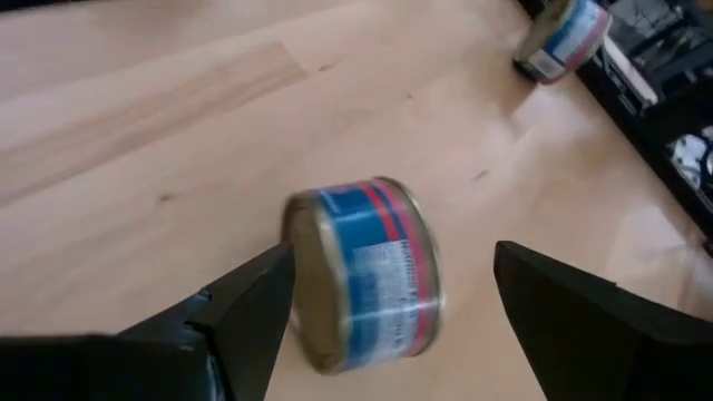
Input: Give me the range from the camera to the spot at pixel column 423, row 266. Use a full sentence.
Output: The distance from the camera to the spot at pixel column 423, row 266 is 14.1 cm.
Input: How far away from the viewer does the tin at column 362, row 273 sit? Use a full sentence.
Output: The camera sees the tin at column 362, row 273 at a depth of 13.0 cm.
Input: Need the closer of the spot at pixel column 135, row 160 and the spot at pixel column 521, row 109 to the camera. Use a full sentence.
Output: In the comparison between the spot at pixel column 135, row 160 and the spot at pixel column 521, row 109, the closer to the camera is the spot at pixel column 135, row 160.
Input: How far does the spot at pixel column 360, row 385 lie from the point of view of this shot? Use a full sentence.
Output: From the lens, the spot at pixel column 360, row 385 is about 19.3 cm away.
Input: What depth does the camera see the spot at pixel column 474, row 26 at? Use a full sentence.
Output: The z-distance from the camera to the spot at pixel column 474, row 26 is 40.0 cm.
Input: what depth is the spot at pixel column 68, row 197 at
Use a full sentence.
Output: The estimated depth of the spot at pixel column 68, row 197 from the camera is 16.3 cm.
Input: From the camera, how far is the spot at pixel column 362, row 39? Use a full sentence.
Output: The scene depth at the spot at pixel column 362, row 39 is 30.1 cm.
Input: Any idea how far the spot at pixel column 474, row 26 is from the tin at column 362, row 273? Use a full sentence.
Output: A string stretched from the spot at pixel column 474, row 26 to the tin at column 362, row 273 would measure 37.0 cm.
